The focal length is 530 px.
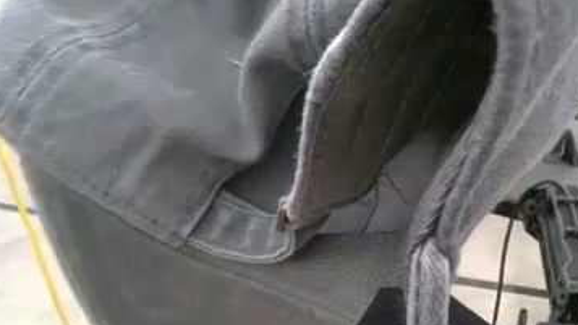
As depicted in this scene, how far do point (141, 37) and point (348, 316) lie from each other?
0.118m

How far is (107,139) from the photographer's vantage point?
175 mm

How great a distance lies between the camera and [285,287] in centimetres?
15.6

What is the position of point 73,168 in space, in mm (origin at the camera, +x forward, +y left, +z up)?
(172, 65, -3)

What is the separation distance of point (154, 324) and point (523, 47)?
138 mm

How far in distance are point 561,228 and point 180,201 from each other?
1.776 feet

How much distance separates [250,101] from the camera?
17.4cm

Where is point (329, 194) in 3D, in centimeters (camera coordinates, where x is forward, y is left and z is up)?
(14.1, -1.1, -0.9)

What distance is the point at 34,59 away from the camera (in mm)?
179

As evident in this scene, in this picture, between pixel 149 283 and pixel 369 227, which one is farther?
pixel 149 283

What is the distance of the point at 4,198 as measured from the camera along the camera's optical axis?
3.918 m

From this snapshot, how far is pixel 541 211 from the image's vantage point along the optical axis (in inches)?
25.34

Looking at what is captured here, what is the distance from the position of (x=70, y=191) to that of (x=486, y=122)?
136 millimetres

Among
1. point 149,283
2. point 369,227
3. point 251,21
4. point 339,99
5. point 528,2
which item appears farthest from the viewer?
point 251,21

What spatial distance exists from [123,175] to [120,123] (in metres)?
0.017

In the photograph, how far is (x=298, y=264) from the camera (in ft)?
0.509

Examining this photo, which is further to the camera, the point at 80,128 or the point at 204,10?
the point at 204,10

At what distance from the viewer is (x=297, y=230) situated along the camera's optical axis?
15.2cm

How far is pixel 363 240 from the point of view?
149 millimetres

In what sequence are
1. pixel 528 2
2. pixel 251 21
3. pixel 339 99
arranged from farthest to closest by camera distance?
1. pixel 251 21
2. pixel 339 99
3. pixel 528 2

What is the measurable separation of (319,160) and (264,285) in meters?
0.050

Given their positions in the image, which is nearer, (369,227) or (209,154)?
(369,227)

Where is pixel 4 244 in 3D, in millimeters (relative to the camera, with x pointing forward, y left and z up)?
(3249, 1644, -491)
